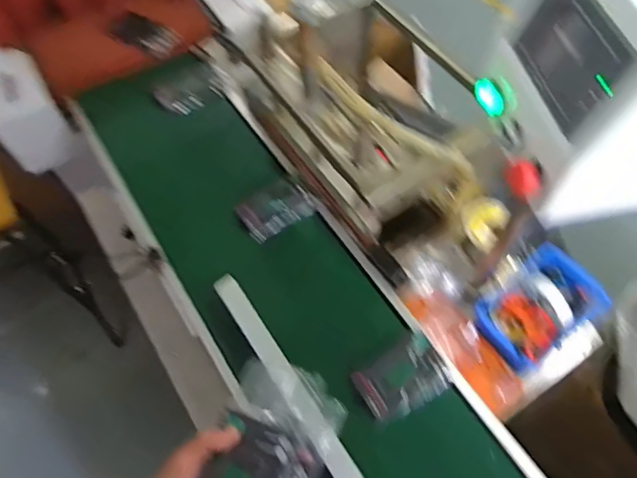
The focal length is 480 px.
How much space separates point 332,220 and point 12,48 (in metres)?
0.814

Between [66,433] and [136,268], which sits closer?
[136,268]

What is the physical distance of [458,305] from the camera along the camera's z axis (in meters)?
0.836

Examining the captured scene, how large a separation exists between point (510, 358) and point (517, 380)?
5.1 centimetres

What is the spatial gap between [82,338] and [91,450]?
14.92 inches

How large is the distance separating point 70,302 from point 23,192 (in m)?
0.380

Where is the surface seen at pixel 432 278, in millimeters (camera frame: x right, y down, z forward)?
(206, 70, 856)

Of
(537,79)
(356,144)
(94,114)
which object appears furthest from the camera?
(94,114)

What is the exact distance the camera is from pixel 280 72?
75.6cm

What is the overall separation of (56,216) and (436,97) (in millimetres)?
1317

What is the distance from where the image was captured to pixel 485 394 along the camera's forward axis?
29.43 inches

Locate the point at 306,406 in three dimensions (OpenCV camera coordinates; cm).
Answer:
(-1.5, 22.8, 65.9)

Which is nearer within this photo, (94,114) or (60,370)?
(94,114)

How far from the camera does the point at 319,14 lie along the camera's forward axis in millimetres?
840

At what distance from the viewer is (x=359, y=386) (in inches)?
27.70

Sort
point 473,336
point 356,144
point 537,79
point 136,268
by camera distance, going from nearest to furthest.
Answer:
1. point 537,79
2. point 356,144
3. point 473,336
4. point 136,268

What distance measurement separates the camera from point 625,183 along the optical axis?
43.5cm

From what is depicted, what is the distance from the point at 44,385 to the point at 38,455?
0.740ft

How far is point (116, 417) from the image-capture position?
1730mm

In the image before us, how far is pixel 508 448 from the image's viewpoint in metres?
0.663

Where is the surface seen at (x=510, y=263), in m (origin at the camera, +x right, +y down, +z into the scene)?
(0.365, 0.046, 0.894)

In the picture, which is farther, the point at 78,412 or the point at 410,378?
the point at 78,412

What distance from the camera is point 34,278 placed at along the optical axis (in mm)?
1600
